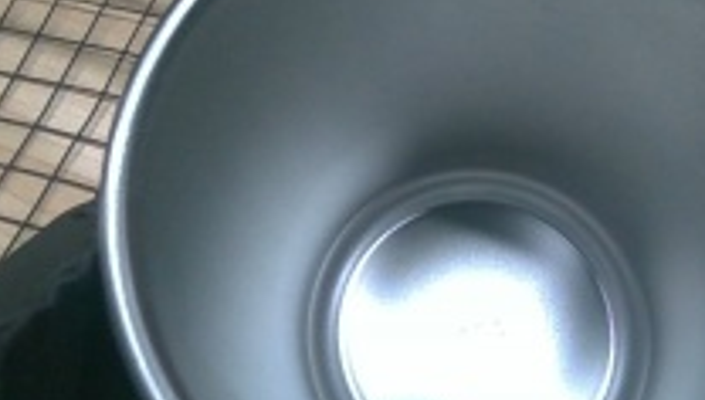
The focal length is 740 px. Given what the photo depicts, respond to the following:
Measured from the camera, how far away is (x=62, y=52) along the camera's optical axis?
0.208 m

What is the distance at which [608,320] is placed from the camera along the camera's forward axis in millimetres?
110

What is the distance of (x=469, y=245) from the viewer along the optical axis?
11.9cm

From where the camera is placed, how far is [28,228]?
19.0cm

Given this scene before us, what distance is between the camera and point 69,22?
211 millimetres

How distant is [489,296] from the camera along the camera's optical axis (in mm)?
116

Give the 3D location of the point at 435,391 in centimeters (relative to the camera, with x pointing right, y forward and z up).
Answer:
(1.3, 11.0, -2.9)

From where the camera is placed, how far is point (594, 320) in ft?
0.365

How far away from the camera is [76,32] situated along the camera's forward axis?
0.688ft

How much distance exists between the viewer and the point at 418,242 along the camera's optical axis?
0.121 metres

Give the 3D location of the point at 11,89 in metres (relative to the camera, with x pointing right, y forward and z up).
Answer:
(-0.090, 0.205, 0.030)

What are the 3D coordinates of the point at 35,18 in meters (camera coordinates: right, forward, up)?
(-0.087, 0.213, 0.051)
